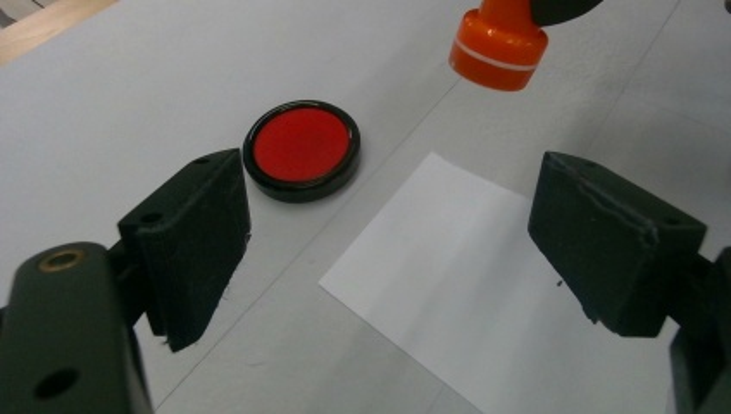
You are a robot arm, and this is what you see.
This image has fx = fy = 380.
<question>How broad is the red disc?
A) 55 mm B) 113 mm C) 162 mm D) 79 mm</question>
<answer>A</answer>
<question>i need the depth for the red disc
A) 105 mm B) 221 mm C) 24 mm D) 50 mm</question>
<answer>B</answer>
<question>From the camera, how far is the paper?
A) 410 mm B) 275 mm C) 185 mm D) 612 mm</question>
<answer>C</answer>
